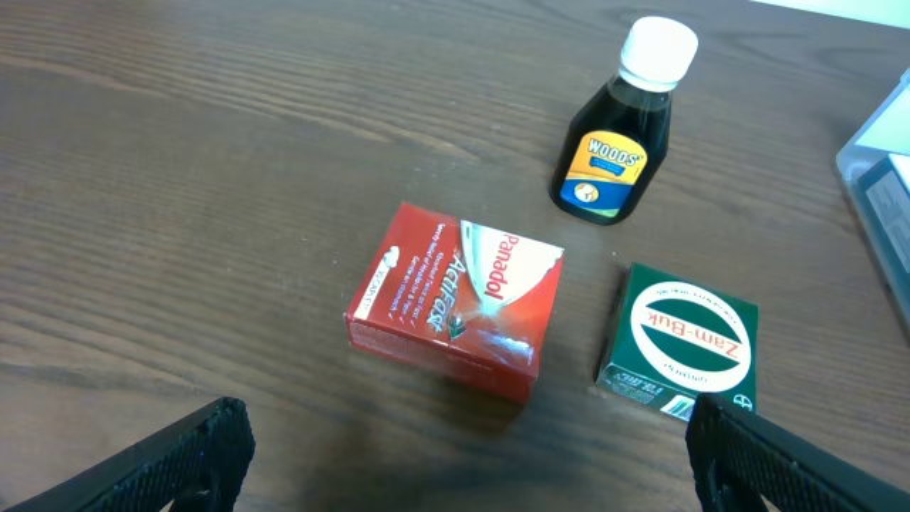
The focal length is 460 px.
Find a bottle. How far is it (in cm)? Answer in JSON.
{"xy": [614, 148], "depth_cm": 23.8}
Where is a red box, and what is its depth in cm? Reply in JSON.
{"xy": [450, 307], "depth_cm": 20.4}
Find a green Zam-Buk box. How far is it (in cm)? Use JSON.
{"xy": [680, 353], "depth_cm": 20.7}
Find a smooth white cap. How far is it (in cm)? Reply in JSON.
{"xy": [661, 41], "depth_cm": 20.3}
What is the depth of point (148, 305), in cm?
22.5
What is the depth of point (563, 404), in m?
0.214
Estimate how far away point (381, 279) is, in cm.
20.9
